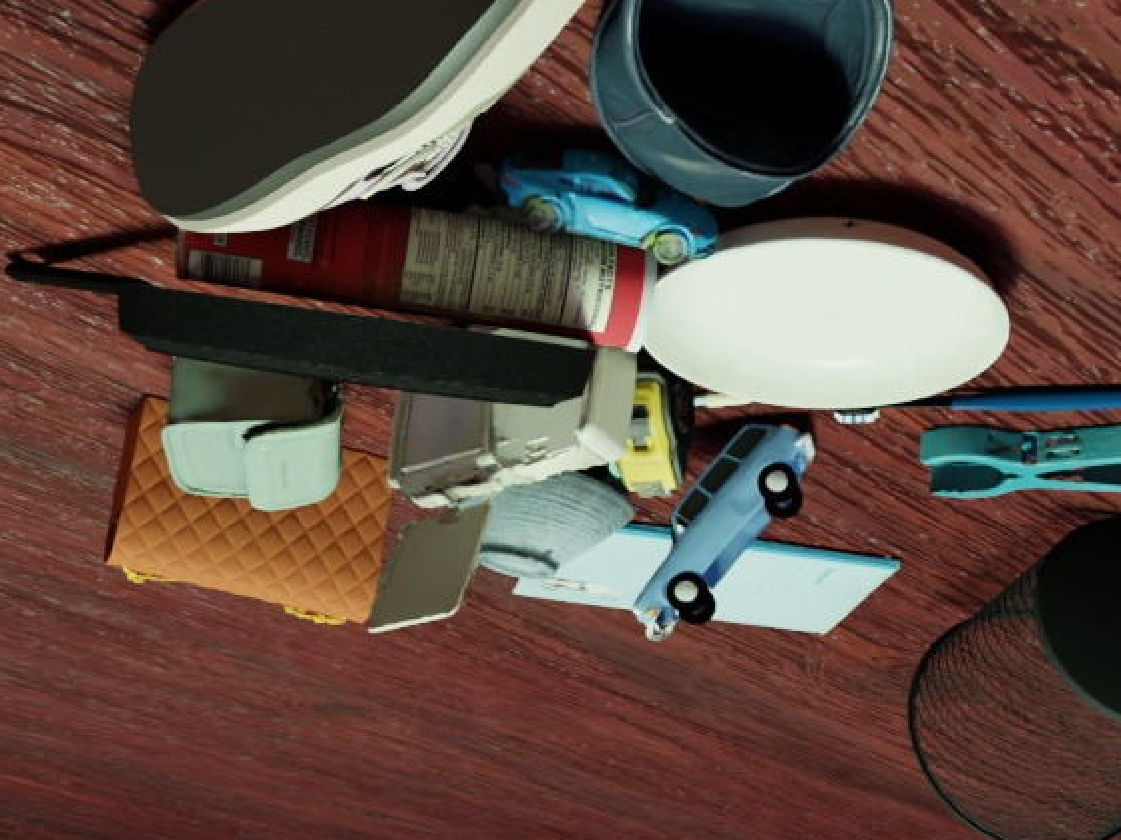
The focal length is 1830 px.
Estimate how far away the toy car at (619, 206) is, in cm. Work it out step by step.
Edge pixels: (496, 173), (716, 236)
Real span: about 10.4 cm
Span in pixels = sqrt((716 - 496)^2 + (236 - 173)^2) = 229 px
Distance = focal length * real span / span in pixels = 1830 * 10.4 / 229 = 83.1 cm
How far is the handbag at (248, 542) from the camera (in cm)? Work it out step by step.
Edge pixels: (117, 488), (388, 550)
Real span: about 18.0 cm
Span in pixels = sqrt((388 - 117)^2 + (550 - 488)^2) = 278 px
Distance = focal length * real span / span in pixels = 1830 * 18.0 / 278 = 118.5 cm
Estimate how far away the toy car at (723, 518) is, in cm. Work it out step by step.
Edge pixels: (808, 432), (646, 633)
Real span: about 15.4 cm
Span in pixels = sqrt((808 - 646)^2 + (633 - 432)^2) = 258 px
Distance = focal length * real span / span in pixels = 1830 * 15.4 / 258 = 109.2 cm
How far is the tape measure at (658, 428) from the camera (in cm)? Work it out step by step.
Edge pixels: (669, 371), (639, 497)
Real span: about 7.1 cm
Span in pixels = sqrt((669 - 639)^2 + (497 - 371)^2) = 130 px
Distance = focal length * real span / span in pixels = 1830 * 7.1 / 130 = 99.9 cm
